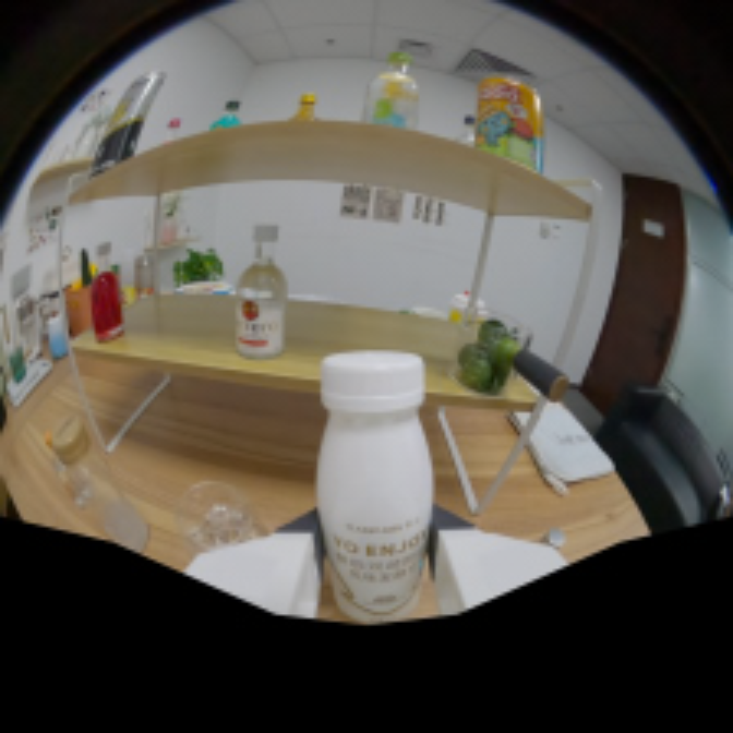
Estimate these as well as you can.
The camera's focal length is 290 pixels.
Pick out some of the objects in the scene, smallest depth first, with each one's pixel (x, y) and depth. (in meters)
1. clear glass liquor bottle: [263, 289], 0.181 m
2. clear drinking glass: [214, 515], 0.189 m
3. glass of green limes: [485, 361], 0.195 m
4. white notebook: [561, 446], 0.376 m
5. clear glass jar: [142, 266], 0.516 m
6. green potted plant: [197, 266], 1.190 m

